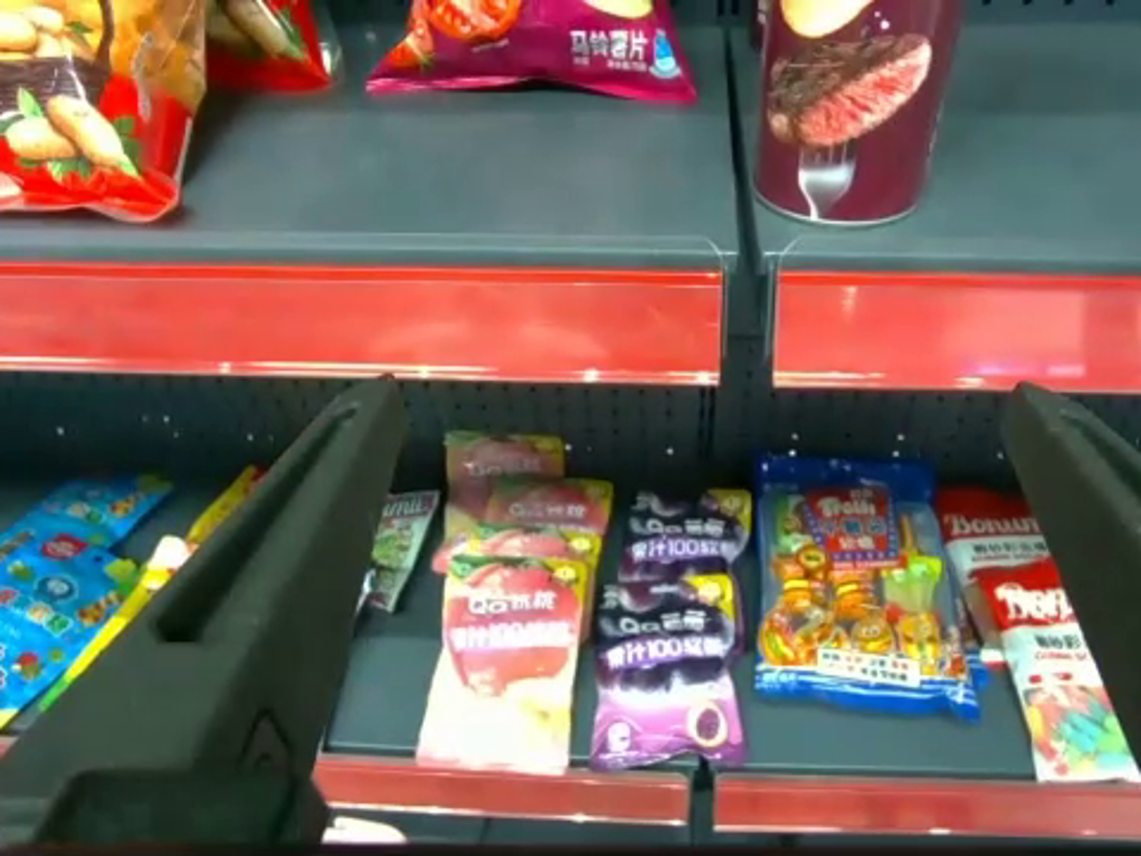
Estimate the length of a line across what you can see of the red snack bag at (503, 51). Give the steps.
Real span ≈ 14.6 cm
Opposite edges: (391, 51), (678, 51)
Span in pixels = 678 - 391 = 287 px
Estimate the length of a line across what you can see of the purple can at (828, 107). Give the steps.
Real span ≈ 6.1 cm
Opposite edges: (760, 103), (938, 114)
Span in pixels = sqrt((938 - 760)^2 + (114 - 103)^2) = 178 px
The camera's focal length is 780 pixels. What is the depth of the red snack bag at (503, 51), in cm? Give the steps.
Depth = focal length * real span / span in pixels = 780 * 14.6 / 287 = 39.7 cm
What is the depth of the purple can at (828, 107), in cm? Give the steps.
Depth = focal length * real span / span in pixels = 780 * 6.1 / 178 = 26.7 cm
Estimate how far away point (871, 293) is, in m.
0.26
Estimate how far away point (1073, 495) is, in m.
0.10
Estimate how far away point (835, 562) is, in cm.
63.5
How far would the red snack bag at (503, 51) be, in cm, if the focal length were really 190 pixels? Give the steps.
Depth = focal length * real span / span in pixels = 190 * 14.6 / 287 = 9.7 cm
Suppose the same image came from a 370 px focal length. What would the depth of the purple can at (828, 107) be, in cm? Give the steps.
Depth = focal length * real span / span in pixels = 370 * 6.1 / 178 = 12.7 cm
